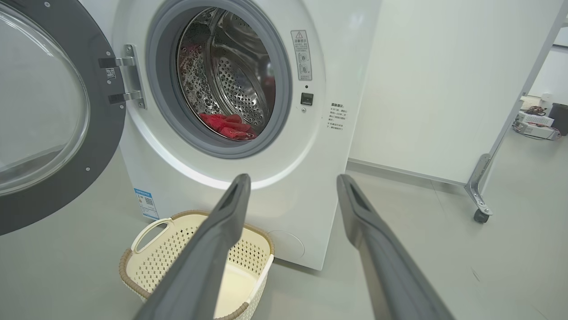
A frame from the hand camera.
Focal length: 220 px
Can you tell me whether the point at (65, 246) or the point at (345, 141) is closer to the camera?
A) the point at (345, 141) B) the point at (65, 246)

A

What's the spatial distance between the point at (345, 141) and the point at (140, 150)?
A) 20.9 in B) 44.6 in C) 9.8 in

A

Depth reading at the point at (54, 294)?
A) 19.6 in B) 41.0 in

A

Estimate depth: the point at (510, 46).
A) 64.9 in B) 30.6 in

B

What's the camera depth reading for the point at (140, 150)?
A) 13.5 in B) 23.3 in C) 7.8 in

B

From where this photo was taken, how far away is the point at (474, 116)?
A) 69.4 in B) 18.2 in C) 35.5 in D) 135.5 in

C

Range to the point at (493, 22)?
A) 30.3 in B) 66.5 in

A

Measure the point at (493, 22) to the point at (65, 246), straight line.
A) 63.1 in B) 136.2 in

A

